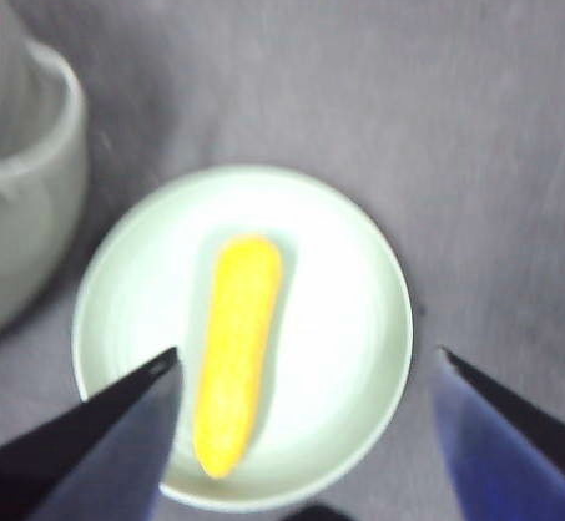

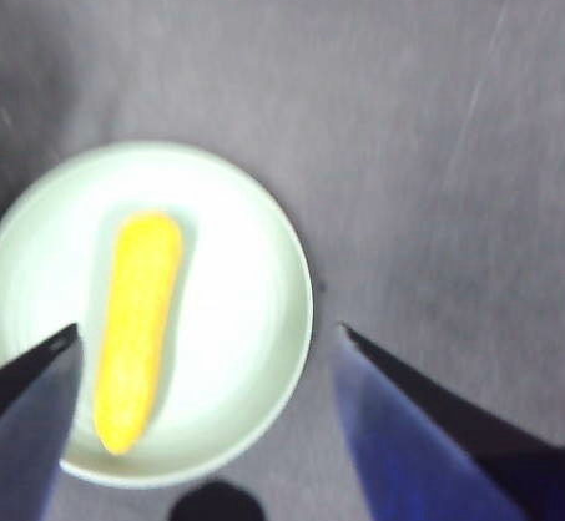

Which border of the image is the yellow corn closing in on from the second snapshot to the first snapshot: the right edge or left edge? Right edge
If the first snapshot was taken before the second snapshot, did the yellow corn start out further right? Yes
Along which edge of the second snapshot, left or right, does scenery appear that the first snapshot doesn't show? Right
